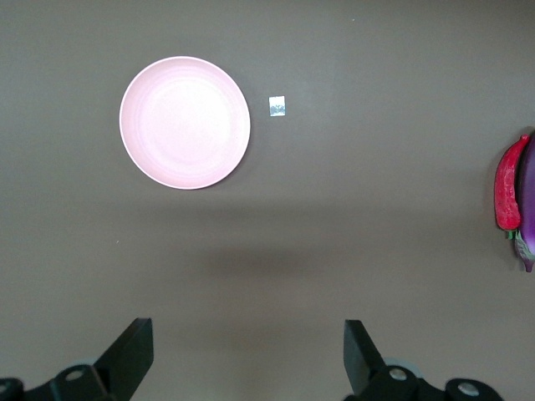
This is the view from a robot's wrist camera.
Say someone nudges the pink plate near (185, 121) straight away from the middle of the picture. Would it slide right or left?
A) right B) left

B

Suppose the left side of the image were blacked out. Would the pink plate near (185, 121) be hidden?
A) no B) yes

B

